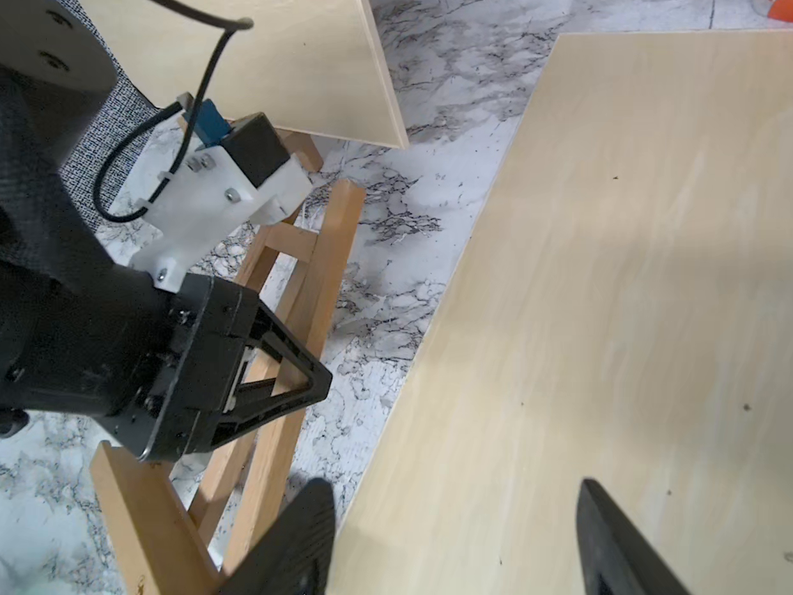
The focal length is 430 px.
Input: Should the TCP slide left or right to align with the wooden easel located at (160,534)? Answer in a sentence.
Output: With respect to the fingers, the wooden easel located at (160,534) is located on the left.
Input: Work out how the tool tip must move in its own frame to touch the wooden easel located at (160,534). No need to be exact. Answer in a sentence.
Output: It's 0.15 m left, 0.13 m down and 0.07 m forward in the gripper's frame.
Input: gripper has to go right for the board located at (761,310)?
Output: Yep
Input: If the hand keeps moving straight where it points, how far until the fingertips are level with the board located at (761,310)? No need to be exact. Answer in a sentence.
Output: To be level with the board located at (761,310), the gripper must still advance 0.13 m.
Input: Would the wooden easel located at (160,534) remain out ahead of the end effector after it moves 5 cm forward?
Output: Yep
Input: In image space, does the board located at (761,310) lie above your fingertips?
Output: Yep.
